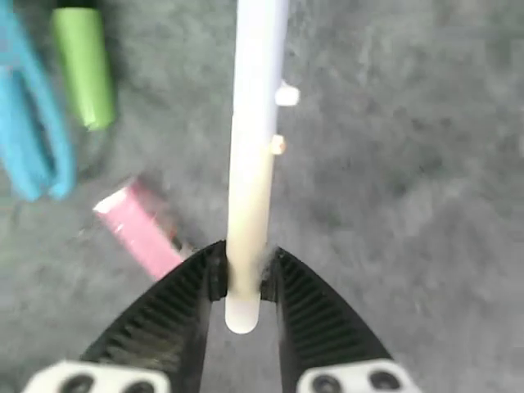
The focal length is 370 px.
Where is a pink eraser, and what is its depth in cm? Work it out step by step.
Pixel: (133, 212)
Edge pixels: (125, 245), (168, 208)
Apparent span = √((168 - 125)² + (245 - 208)²) = 57 px
Physical span ≈ 2.4 cm
Depth = focal length · physical span / apparent span = 370 · 2.4 / 57 = 15.6 cm
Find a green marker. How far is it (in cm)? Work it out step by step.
Pixel: (77, 18)
Edge pixels: (62, 67), (107, 60)
Apparent span = √((107 - 62)² + (67 - 60)²) = 46 px
Physical span ≈ 1.6 cm
Depth = focal length · physical span / apparent span = 370 · 1.6 / 46 = 12.9 cm
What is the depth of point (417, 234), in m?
0.17
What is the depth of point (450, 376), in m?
0.20
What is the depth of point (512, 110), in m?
0.15
